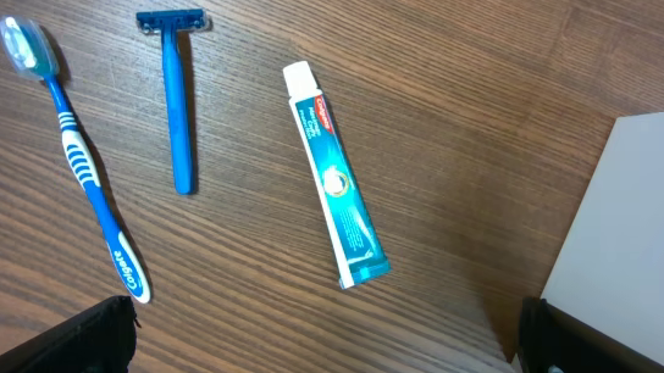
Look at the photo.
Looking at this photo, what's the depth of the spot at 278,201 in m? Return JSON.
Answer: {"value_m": 0.257}
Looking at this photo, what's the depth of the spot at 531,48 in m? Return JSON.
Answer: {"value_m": 0.258}
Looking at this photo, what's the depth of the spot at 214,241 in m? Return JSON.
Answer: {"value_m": 0.257}
